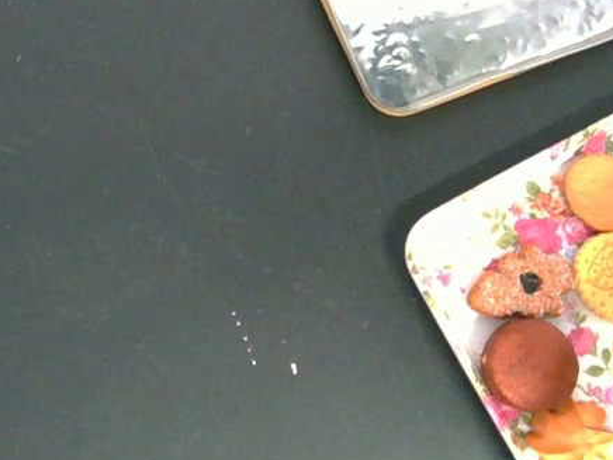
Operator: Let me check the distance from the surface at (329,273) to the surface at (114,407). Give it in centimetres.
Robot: 12.8 centimetres
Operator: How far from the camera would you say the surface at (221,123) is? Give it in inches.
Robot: 13.2 inches
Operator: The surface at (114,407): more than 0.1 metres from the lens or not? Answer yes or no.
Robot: Yes
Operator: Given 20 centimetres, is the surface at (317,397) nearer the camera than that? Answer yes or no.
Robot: No
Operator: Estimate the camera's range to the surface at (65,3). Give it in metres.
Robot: 0.340 metres
